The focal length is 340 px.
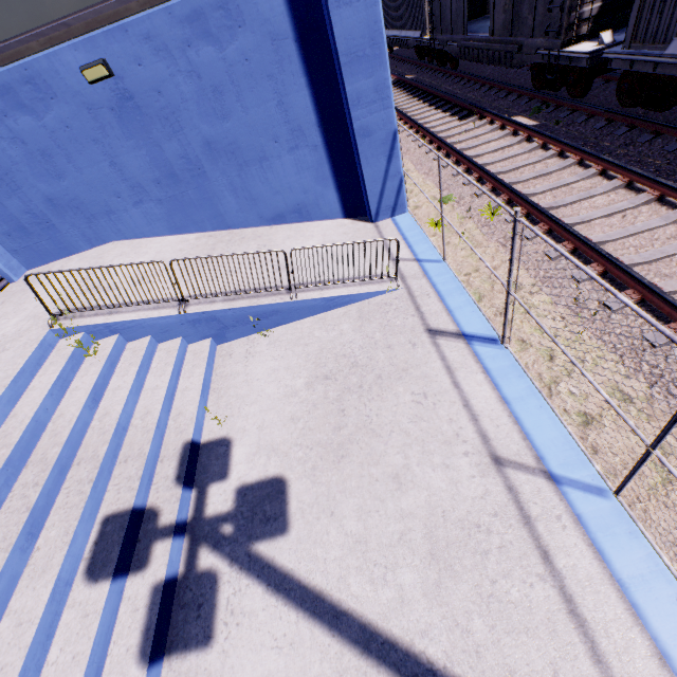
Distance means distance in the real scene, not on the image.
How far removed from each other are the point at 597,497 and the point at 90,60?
10.6m

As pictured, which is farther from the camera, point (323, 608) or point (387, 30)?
point (387, 30)

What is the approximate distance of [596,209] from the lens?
6.77m

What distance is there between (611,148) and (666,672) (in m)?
10.2

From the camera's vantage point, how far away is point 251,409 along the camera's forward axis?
5.58m

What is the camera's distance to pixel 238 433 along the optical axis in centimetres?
532

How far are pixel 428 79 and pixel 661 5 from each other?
13.6m

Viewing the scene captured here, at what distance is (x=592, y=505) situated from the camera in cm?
349

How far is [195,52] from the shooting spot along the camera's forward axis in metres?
6.57

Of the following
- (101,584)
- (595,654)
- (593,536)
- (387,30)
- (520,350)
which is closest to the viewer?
(595,654)

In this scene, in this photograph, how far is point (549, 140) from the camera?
29.6ft

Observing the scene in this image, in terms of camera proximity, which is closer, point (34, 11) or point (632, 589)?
point (632, 589)

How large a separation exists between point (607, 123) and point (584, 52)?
2042mm

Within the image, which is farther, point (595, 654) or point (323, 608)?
point (323, 608)

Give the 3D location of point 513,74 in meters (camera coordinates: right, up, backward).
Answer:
(7.64, 11.52, -14.77)

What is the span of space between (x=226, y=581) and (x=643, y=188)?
32.4 ft

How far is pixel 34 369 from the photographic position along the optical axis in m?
5.71

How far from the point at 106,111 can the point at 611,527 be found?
1057 centimetres

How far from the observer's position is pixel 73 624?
11.7 ft

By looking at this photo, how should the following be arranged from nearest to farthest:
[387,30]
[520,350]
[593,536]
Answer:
[593,536]
[520,350]
[387,30]

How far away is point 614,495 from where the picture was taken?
3.46 metres

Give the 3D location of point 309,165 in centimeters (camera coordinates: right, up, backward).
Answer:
(-71, 420, -821)

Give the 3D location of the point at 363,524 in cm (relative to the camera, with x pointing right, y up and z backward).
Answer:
(29, -216, -394)
